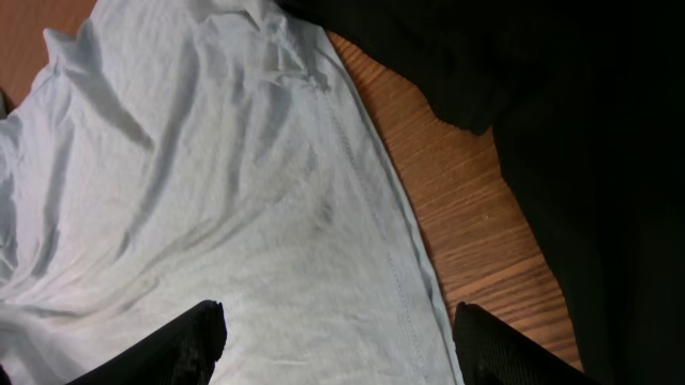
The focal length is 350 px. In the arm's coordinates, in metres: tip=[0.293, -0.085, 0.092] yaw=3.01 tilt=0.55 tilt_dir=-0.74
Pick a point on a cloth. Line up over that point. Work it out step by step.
Cloth: pixel (200, 186)
Spot straight below the gripper: (426, 234)
Offset right in the picture ≈ -0.175 m
Offset up in the picture ≈ 0.017 m
Picture right, in the arm's axes = (cos(yaw), sin(yaw)) = (cos(3.01), sin(3.01)) = (-0.991, 0.131)
Picture up, in the arm's axes = (-sin(yaw), cos(yaw)) = (-0.131, -0.991)
Move = offset right × picture right + offset up × picture up = -0.175 × (-0.991, 0.131) + 0.017 × (-0.131, -0.991) = (0.171, -0.040) m
Target = tip + move = (0.293, -0.085) + (0.171, -0.040) = (0.464, -0.125) m
Distance to move = √(0.171² + (-0.040)²) = 0.176 m
Lined up before moving (within 0.02 m)? 0.176 ≥ 0.02, so no
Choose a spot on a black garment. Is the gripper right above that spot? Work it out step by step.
Black garment: pixel (558, 71)
Spot straight below the gripper: (426, 234)
Offset right in the picture ≈ 0.053 m
Offset up in the picture ≈ 0.076 m
Picture right, in the arm's axes = (cos(yaw), sin(yaw)) = (cos(3.01), sin(3.01)) = (-0.991, 0.131)
Picture up, in the arm's axes = (-sin(yaw), cos(yaw)) = (-0.131, -0.991)
Move = offset right × picture right + offset up × picture up = 0.053 × (-0.991, 0.131) + 0.076 × (-0.131, -0.991) = (-0.062, -0.068) m
Target = tip + move = (0.293, -0.085) + (-0.062, -0.068) = (0.231, -0.153) m
Distance to move = √((-0.062)² + (-0.068)²) = 0.092 m
Lined up (within 0.02 m)? 0.092 ≥ 0.02, so no
